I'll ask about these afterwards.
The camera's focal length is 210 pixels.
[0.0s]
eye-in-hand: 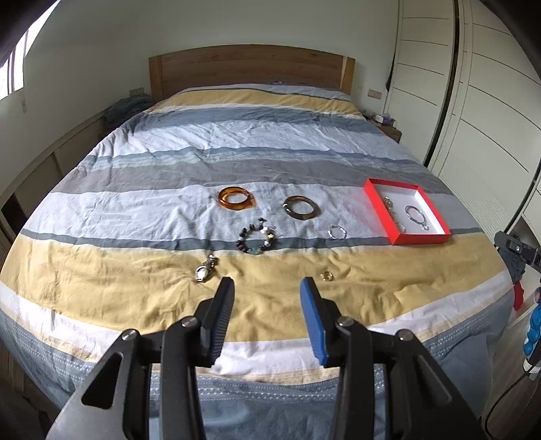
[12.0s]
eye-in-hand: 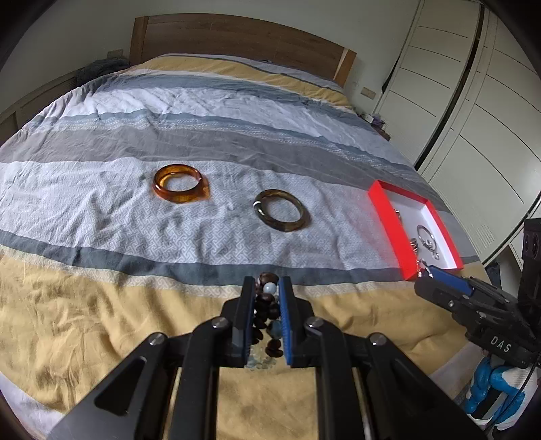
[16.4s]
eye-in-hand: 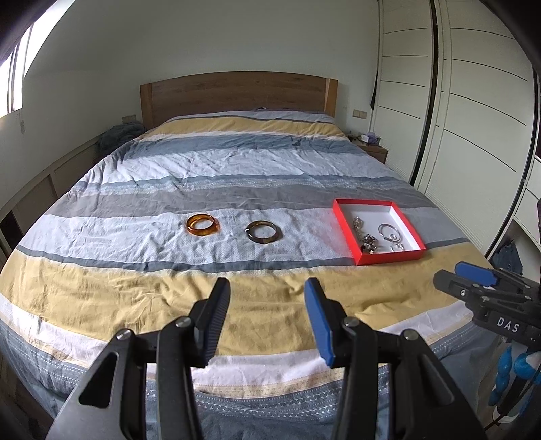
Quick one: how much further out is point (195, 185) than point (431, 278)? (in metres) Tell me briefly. Just about 0.303 m.
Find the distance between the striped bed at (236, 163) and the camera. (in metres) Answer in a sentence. The camera is 0.857 m from the striped bed at (236, 163).
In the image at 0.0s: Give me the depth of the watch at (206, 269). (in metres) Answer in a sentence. That's 0.335 m.
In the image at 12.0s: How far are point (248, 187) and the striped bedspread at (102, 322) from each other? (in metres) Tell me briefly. Looks like 0.260 m.
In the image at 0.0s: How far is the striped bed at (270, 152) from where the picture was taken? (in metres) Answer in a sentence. It's 0.670 m away.
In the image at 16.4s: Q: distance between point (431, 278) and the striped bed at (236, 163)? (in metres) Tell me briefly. About 0.815 m.
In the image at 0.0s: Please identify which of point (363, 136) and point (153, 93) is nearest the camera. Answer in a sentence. Point (363, 136) is nearer the lens.
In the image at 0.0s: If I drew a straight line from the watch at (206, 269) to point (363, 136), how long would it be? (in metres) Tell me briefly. Roughly 1.021 m.
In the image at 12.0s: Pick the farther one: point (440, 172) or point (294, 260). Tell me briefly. Probably point (440, 172).
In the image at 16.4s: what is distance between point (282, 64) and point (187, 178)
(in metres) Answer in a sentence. I'd say 1.563 m.
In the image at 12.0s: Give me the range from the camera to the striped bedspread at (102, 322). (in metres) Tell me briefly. Somewhere near 0.131 m.
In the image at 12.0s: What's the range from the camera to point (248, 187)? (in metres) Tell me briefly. 0.307 m from the camera.
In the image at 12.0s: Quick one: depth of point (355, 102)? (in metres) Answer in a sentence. That's 1.635 m.
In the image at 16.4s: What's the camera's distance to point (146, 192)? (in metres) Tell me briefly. Maybe 0.629 m.
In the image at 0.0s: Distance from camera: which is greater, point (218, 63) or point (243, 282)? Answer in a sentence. I think point (218, 63).
